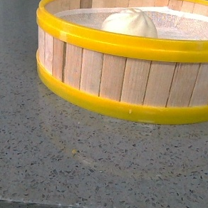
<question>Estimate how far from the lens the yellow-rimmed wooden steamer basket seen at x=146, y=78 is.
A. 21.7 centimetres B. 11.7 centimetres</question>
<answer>A</answer>
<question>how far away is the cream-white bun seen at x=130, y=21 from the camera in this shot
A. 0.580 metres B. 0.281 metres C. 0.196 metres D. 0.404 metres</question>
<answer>B</answer>
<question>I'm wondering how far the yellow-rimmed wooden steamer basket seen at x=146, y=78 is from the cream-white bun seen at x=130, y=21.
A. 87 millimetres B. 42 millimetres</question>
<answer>A</answer>
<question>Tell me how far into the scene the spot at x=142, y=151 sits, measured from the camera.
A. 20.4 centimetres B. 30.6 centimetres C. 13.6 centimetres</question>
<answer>A</answer>
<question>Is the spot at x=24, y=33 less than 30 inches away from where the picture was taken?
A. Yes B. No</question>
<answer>A</answer>
